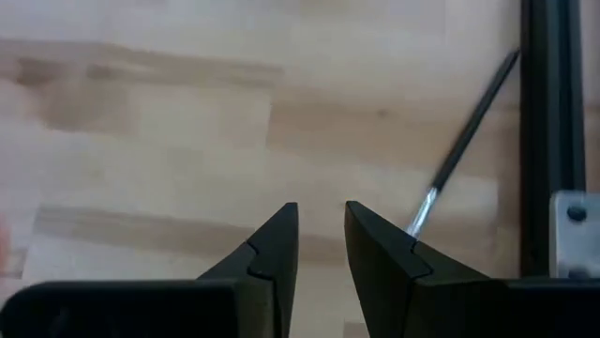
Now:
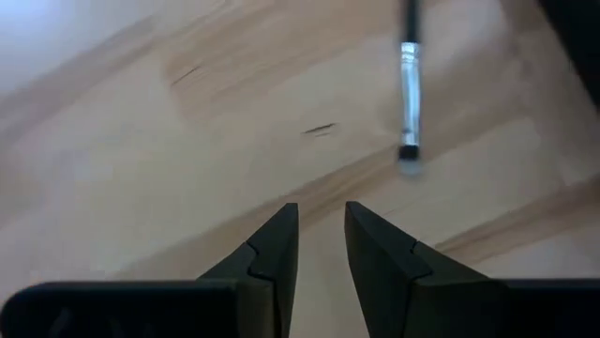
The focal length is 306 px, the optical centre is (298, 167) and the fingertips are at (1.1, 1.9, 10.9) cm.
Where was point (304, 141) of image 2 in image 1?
[334, 208]
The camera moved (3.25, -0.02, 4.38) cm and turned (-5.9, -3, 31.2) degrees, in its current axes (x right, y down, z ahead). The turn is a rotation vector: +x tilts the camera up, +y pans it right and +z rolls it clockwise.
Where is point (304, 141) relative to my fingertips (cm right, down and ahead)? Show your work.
Match in image 1: (334, 208)
Lens distortion: small
Without the rotation = (334, 208) rotated by (5.9, 3, -31.2) degrees = (357, 149)
Parallax in x = 357 - 304 = 53 px
Pixels from centre = 357 - 298 = 59 px
Depth = (focal length * move right - pixels from centre * move ahead) / parallax = (306 * 3.25 - 59 * 4.38) / 53 = (994.5 - 258.42) / 53 = 736.08 / 53 = 13.9 cm
Right of the camera = (x - centre x) * depth / focal length = (304 - 298) * 13.9 / 306 = 0.3 cm
Down from the camera = (y - centre y) * depth / focal length = (141 - 167) * 13.9 / 306 = -1.2 cm
From the fingertips = (right, down, depth) - fingertips = (0.3, -1.2, 13.9) - (1.1, 1.9, 10.9) = (-0.8, -3.1, 3.0) cm
Between the fingers? no
